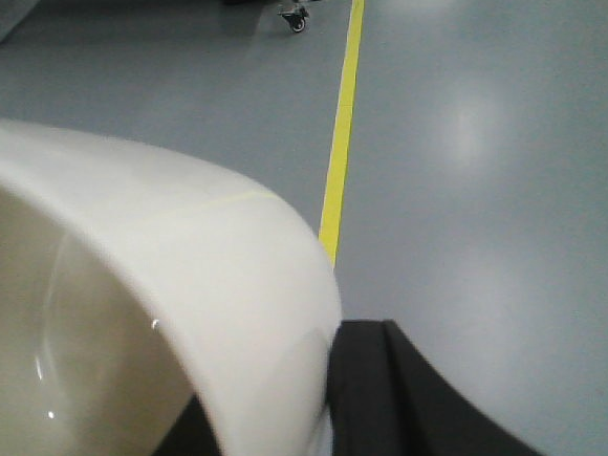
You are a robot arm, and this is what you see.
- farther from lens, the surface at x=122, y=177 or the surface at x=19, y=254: The surface at x=19, y=254.
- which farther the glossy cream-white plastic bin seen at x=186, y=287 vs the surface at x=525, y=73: The surface at x=525, y=73.
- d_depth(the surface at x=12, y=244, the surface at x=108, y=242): 78 mm.
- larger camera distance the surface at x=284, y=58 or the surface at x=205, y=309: The surface at x=284, y=58.
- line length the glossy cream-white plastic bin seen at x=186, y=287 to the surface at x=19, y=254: 99 mm.
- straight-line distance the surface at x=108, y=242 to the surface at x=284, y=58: 2017 mm.
